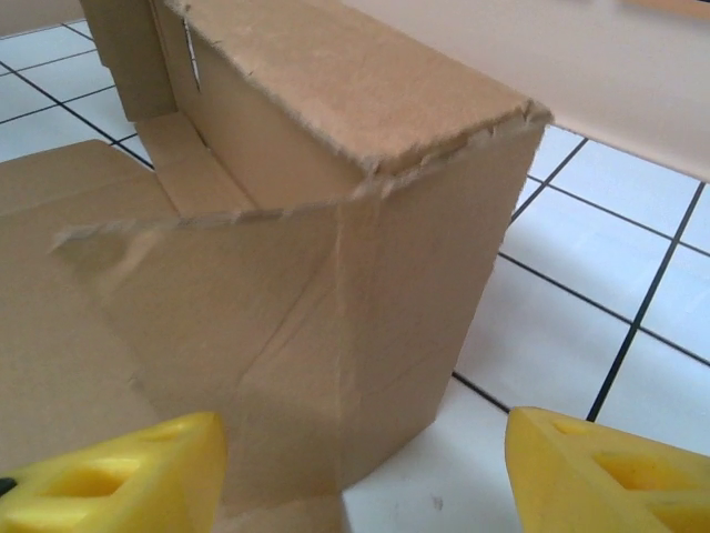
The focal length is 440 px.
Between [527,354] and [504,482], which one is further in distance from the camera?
[527,354]

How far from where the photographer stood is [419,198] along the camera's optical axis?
3.54 inches

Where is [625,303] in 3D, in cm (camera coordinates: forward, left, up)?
(26.9, -16.7, -2.0)

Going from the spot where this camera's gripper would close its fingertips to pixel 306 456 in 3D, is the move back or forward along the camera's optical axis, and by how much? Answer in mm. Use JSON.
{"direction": "forward", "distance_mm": 60}

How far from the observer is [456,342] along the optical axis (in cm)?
16.3

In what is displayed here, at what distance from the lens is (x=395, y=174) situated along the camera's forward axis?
0.274 feet

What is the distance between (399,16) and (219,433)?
535mm

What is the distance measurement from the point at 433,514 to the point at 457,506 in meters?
0.01

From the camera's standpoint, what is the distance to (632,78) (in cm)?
39.1

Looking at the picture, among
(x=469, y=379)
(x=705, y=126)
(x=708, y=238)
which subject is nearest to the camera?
(x=469, y=379)

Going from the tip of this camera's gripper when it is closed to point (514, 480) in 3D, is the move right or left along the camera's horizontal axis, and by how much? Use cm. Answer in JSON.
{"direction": "right", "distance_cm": 3.1}

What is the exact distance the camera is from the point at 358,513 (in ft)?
0.60

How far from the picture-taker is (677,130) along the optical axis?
0.39 meters

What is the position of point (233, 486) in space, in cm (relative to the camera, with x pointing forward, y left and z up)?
(15.6, 4.4, -7.7)

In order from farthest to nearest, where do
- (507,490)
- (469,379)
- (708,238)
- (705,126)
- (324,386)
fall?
1. (705,126)
2. (708,238)
3. (469,379)
4. (507,490)
5. (324,386)

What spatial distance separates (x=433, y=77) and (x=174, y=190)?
0.26m

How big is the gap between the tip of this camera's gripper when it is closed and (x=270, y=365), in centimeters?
2.9

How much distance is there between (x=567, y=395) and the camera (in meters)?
0.22

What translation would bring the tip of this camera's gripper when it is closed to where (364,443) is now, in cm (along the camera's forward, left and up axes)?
(7.1, -0.2, -3.0)

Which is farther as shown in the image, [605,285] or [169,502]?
[605,285]

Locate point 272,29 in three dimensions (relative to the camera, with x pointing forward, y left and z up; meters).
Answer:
(0.128, 0.024, 0.071)

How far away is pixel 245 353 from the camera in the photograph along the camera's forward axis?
0.334ft

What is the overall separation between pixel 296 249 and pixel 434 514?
0.15 m

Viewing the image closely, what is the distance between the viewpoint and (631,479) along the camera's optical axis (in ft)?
0.23

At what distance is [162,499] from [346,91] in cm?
8.8

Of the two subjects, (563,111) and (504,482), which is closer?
(504,482)

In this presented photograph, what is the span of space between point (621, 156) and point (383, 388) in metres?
0.36
